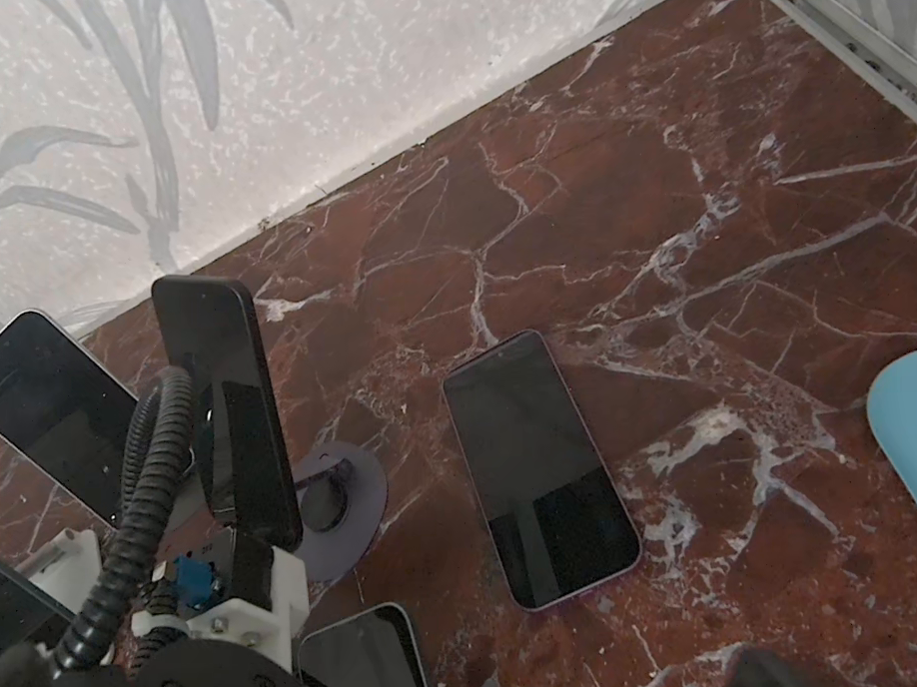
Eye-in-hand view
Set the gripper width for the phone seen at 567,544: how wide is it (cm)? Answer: 7.0 cm
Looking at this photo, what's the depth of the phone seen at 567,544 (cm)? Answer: 34.8 cm
